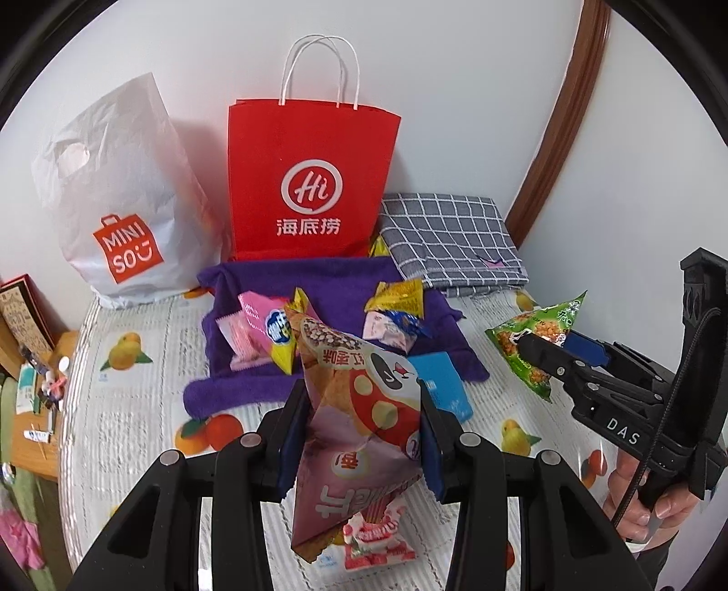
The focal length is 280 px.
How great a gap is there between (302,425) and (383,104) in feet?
1.60

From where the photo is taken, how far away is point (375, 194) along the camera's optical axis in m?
0.39

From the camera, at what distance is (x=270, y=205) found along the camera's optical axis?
13.82 inches

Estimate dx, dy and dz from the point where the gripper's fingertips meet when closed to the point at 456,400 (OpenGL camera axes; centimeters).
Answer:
(10.3, -5.5, -14.5)

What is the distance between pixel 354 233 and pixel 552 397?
42.5cm

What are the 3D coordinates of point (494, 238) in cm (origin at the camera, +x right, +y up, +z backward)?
(30.9, 17.7, -57.0)

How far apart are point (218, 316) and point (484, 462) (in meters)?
0.34

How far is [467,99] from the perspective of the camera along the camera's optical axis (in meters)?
0.39

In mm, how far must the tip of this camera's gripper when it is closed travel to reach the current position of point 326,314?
276

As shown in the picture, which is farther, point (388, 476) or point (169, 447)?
point (169, 447)

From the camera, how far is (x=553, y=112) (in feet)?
1.38

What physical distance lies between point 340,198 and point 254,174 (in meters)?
0.13

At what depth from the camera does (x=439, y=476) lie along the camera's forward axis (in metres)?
0.07

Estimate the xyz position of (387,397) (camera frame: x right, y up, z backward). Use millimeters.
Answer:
(10, -27, -92)

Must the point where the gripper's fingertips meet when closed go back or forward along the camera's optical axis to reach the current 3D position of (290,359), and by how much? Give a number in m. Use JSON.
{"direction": "forward", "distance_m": 0.170}

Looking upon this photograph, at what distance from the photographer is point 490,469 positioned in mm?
62

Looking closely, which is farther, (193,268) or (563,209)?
(563,209)

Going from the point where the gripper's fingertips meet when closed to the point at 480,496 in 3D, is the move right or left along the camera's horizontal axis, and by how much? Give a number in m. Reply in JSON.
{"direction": "right", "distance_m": 0.030}

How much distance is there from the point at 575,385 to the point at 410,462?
106mm

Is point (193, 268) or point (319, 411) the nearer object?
point (319, 411)

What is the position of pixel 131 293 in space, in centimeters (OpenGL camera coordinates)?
(-34.5, 3.4, -31.9)

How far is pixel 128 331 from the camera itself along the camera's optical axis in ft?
1.00

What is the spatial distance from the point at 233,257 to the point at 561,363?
47.2 centimetres

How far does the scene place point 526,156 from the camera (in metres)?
0.53

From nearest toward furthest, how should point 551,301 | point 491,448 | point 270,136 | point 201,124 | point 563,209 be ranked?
point 491,448
point 270,136
point 201,124
point 563,209
point 551,301

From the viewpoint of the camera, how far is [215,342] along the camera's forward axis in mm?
298

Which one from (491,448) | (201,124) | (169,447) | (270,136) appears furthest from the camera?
(201,124)
